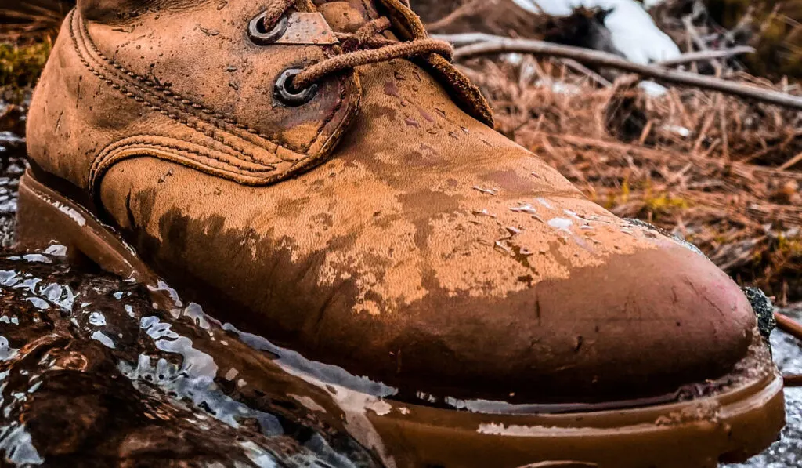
Work out how long the boot toe cap @ column 589, row 333 is. Use millimetres. Roughly is fine. Number only.
Answer:
100
Estimate the camera's range to the boot toe cap @ column 589, row 333. Use millimetres. Roughly is fine. Number only.
Answer:
312
